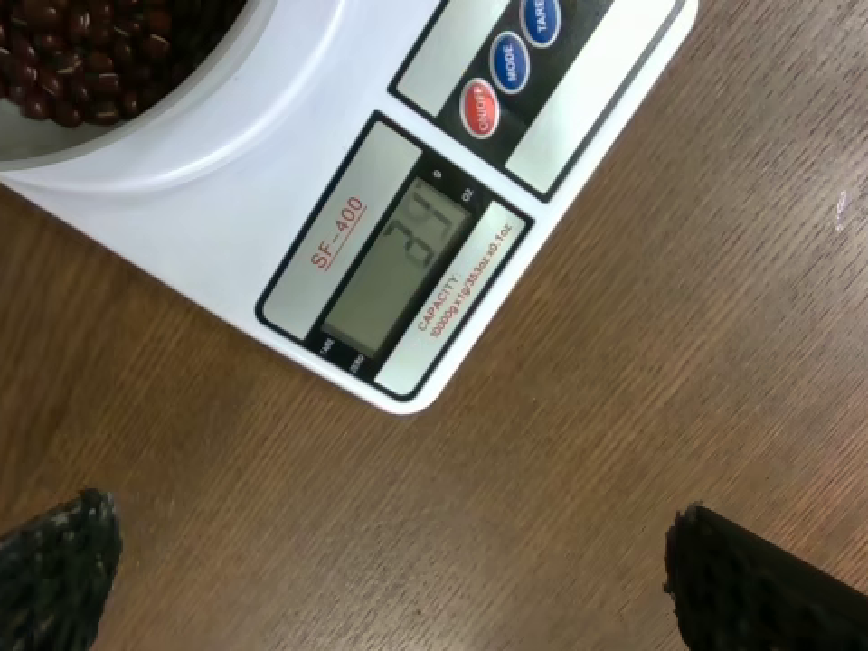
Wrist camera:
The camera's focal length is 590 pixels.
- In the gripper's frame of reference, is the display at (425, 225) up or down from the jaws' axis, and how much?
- Up 24mm.
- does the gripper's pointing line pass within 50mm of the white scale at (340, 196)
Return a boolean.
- True
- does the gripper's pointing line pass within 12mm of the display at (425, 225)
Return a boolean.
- False
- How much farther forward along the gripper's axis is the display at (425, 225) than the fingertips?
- 95mm.
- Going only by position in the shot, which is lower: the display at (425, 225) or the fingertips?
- The fingertips.
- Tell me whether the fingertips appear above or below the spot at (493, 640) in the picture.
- Above.
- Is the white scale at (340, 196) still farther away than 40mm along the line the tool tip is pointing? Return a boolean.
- True
